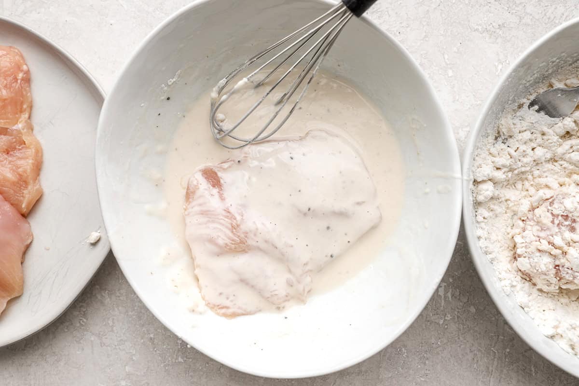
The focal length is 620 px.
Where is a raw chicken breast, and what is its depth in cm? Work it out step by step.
Position in the image: (275, 220)
Endpoints: (199, 279), (358, 156)
Apparent size = √((358 - 199)² + (279 - 156)²) = 201 px
Actual size ≈ 13.0 cm
Depth = focal length · actual size / apparent size = 620 · 13.0 / 201 = 40.1 cm
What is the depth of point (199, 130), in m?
0.41
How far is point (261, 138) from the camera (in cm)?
40.9
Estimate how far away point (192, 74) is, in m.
0.41
